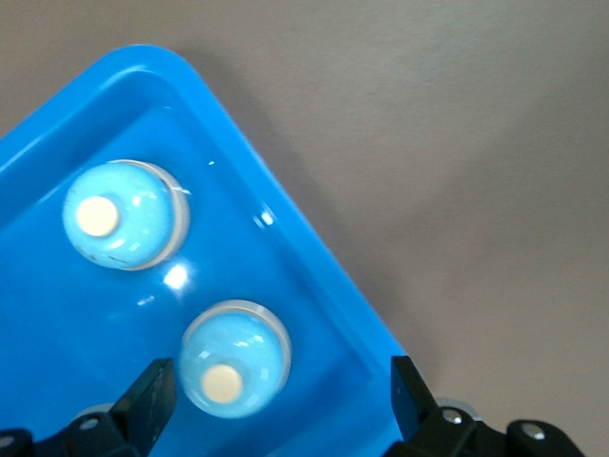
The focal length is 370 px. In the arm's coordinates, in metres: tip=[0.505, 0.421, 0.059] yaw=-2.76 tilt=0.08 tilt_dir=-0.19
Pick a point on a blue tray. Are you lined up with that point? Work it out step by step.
Blue tray: at (83, 326)
Going straight down, the gripper lands at: (295, 319)
Error right in the picture ≈ -0.135 m
Error up in the picture ≈ -0.005 m
Picture right, in the arm's axes = (cos(yaw), sin(yaw)) = (cos(-2.76), sin(-2.76)) = (-0.928, -0.372)
Picture up, in the arm's axes = (-sin(yaw), cos(yaw)) = (0.372, -0.928)
Move = error right × picture right + error up × picture up = -0.135 × (-0.928, -0.372) + (-0.005) × (0.372, -0.928) = (0.123, 0.055) m
New position = tip + move = (0.505, 0.421) + (0.123, 0.055) = (0.628, 0.476) m
Length of the move = √(0.123² + 0.055²) = 0.135 m
Lined up (within 0.02 m)? 0.135 ≥ 0.02, so no
